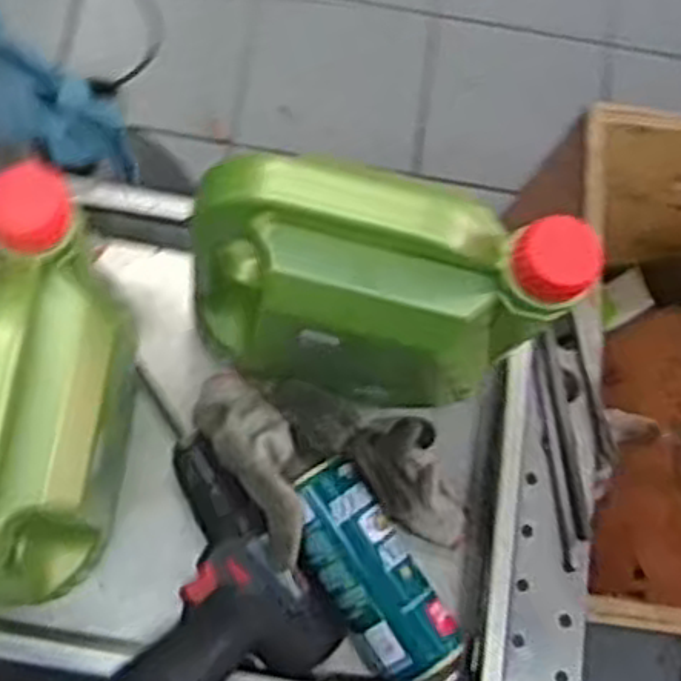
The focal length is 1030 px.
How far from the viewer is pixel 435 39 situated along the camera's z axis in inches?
72.97

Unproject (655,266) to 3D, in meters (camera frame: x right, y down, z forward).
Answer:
(0.428, -0.104, 1.447)

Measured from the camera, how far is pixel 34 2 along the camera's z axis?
168.1 cm

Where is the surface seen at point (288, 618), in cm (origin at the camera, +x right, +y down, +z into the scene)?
(-3.8, 19.5, 75.4)

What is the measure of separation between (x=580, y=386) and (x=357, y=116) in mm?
1105

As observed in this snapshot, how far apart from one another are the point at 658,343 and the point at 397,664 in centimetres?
85.6

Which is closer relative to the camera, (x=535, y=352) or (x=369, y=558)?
(x=369, y=558)

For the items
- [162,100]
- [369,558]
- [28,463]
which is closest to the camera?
[28,463]

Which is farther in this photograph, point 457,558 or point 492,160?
point 492,160

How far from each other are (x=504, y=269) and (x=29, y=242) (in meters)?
0.266

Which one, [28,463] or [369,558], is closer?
[28,463]

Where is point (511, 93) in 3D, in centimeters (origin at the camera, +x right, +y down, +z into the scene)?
(30.9, -45.1, 187.0)

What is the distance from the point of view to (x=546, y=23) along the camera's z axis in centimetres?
198.8

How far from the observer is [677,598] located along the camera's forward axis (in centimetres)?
136.8

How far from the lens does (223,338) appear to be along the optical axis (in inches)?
30.48

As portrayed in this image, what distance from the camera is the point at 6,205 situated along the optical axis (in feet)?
1.784

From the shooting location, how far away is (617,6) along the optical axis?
1968 millimetres

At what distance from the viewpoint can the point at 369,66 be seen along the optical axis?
1.860 meters

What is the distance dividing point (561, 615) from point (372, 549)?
0.169 m

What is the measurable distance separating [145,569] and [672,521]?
81.9cm

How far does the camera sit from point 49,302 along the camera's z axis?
576 mm

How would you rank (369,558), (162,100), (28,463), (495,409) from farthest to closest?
(162,100), (495,409), (369,558), (28,463)

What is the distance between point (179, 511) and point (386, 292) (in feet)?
0.994
